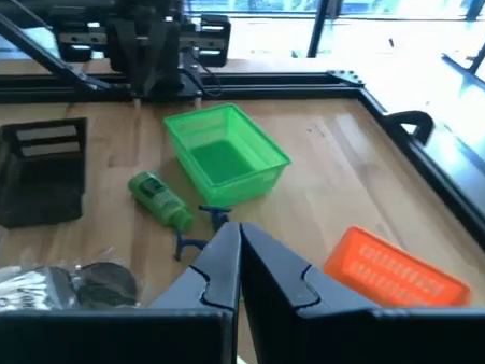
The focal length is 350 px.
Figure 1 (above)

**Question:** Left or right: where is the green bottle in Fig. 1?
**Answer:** left

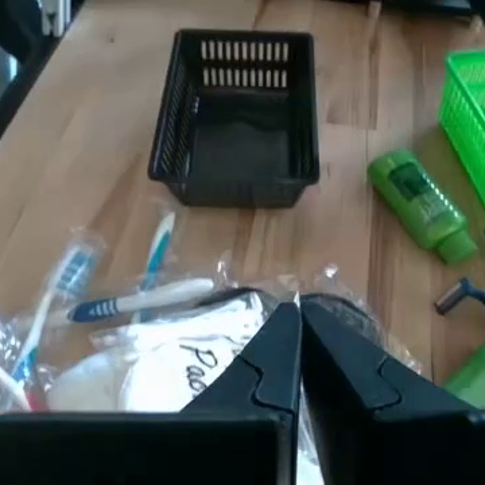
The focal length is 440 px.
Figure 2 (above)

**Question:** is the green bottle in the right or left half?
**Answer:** right

